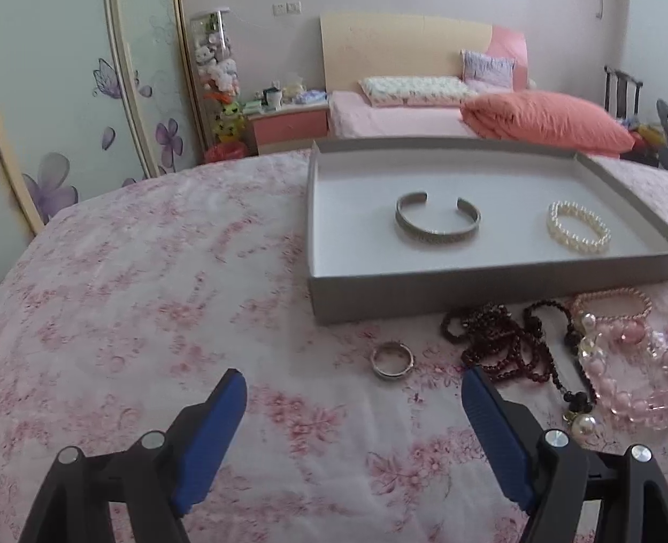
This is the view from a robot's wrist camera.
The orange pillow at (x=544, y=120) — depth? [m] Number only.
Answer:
0.96
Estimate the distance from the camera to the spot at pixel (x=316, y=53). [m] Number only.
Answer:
1.78
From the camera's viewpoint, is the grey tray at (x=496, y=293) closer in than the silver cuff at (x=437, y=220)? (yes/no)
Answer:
yes
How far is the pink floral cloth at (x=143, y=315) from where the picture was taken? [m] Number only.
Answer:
0.20
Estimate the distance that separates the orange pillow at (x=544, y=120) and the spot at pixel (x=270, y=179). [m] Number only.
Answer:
1.16
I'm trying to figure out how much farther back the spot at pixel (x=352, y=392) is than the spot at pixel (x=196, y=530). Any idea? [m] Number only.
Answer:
0.05
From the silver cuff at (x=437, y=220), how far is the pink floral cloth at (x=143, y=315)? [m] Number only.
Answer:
0.23
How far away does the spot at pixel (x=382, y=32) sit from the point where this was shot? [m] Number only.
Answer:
1.67
